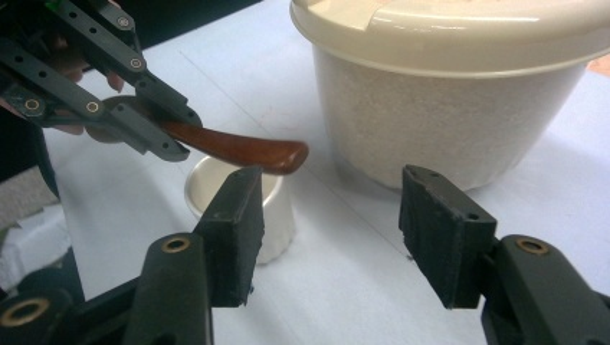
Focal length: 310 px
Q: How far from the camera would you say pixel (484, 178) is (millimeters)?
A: 218 millimeters
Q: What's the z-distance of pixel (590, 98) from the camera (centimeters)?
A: 29.9 centimeters
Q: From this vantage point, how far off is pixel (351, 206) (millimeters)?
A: 255 millimeters
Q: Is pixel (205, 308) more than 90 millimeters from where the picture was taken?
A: no
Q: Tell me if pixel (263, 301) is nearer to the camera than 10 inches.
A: yes
